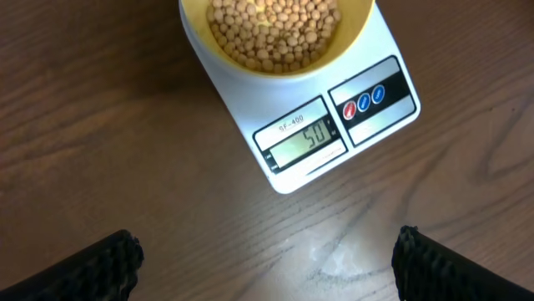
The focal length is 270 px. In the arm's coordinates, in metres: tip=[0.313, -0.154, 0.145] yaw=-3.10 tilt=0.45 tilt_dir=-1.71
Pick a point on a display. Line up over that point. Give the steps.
Display: at (309, 138)
Where the gripper would land: (253, 186)
Error right in the picture ≈ 0.046 m
Error up in the picture ≈ 0.044 m
Picture right, in the arm's axes = (cos(yaw), sin(yaw)) = (cos(-3.10), sin(-3.10)) = (-0.999, -0.042)
Picture up, in the arm's axes = (-sin(yaw), cos(yaw)) = (0.042, -0.999)
Move = error right · picture right + error up · picture up = 0.046 · (-0.999, -0.042) + 0.044 · (0.042, -0.999) = (-0.044, -0.046) m
Target = tip + move = (0.313, -0.154) + (-0.044, -0.046) = (0.269, -0.200) m
Distance to move = √((-0.044)² + (-0.046)²) = 0.064 m
Already lined up (within 0.02 m)? 0.064 ≥ 0.02, so no
